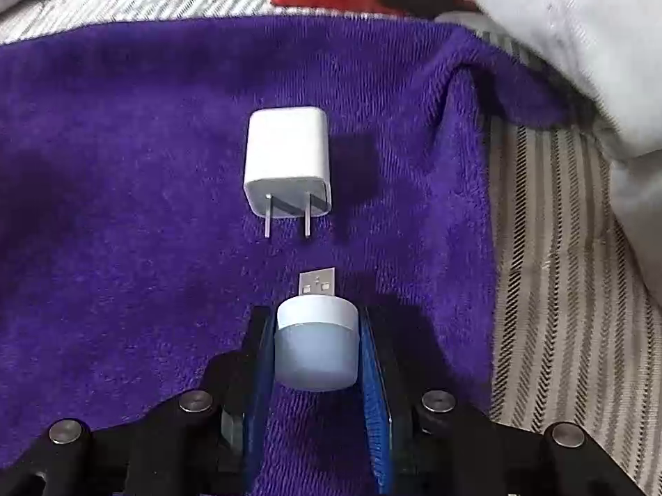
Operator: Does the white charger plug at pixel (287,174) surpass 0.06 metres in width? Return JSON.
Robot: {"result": false}
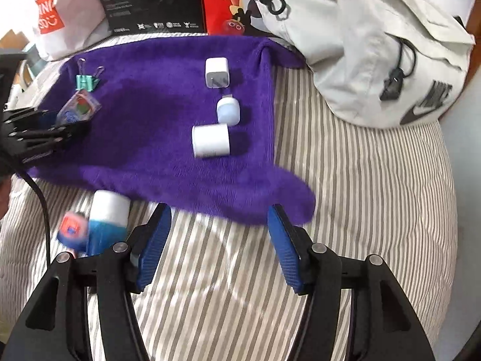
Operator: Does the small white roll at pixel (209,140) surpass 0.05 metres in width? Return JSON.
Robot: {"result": false}
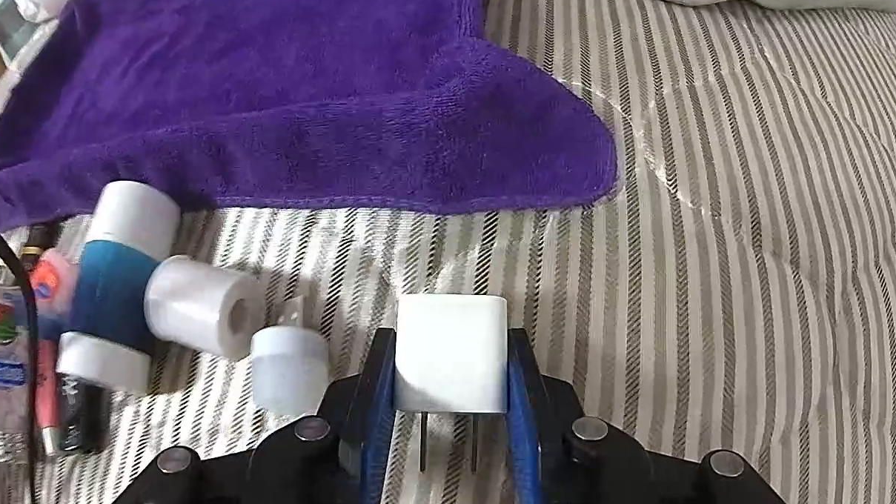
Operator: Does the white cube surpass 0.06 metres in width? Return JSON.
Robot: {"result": false}
